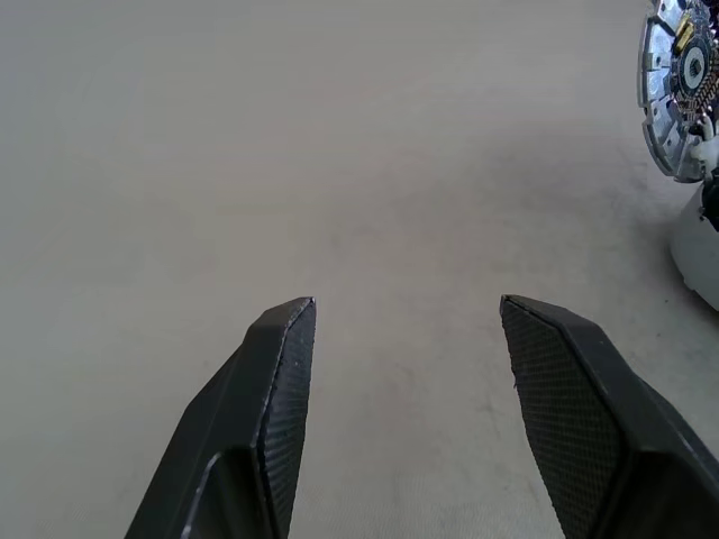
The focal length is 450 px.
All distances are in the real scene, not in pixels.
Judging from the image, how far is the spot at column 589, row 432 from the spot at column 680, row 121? 16.2 cm
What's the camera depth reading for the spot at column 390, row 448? 13.5 cm
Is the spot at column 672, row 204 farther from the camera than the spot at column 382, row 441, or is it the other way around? The spot at column 672, row 204
